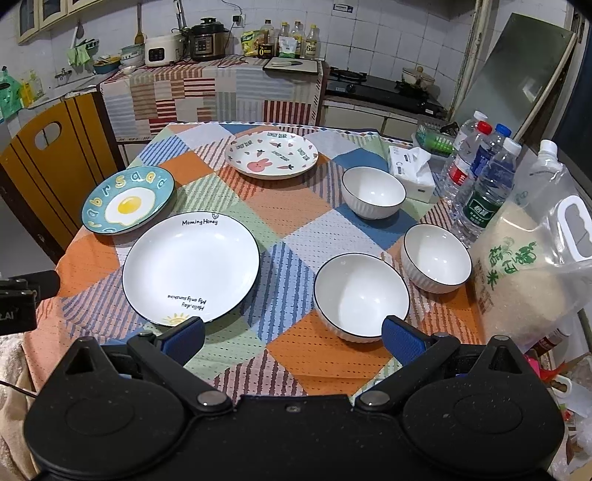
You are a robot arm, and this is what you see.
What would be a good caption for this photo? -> Plates and bowls laid out on a patchwork tablecloth in a home kitchen.
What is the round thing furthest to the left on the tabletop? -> It's a blue-rimmed plate with a fried egg design in the middle.
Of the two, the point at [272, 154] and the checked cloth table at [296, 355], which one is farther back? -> the point at [272, 154]
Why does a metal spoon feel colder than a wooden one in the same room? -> Metal conducts heat away from your hand faster than wood does.
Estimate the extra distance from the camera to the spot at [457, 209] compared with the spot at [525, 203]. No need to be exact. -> Depth difference is 202 millimeters.
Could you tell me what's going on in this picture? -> A black gripper with blue pads is in front of a kitchen table set with plates and bowls on a colourful patchwork cloth, with bottles and a bag at the right and a cooking area behind.
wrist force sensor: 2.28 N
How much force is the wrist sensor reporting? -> The wrist sensor is reporting 2.28 N.
